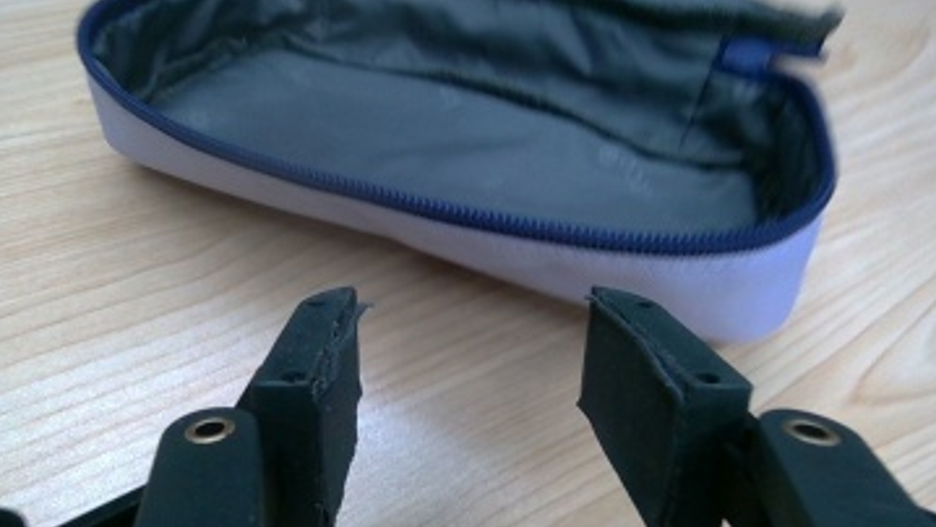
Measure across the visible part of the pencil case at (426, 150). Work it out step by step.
Physical span ≈ 19.1 cm
Edge pixels: (108, 136), (835, 169)
Apparent span = √((835 − 108)² + (169 − 136)²) = 728 px
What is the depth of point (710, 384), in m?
0.070
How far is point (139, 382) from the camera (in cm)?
14.8
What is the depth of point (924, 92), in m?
0.239
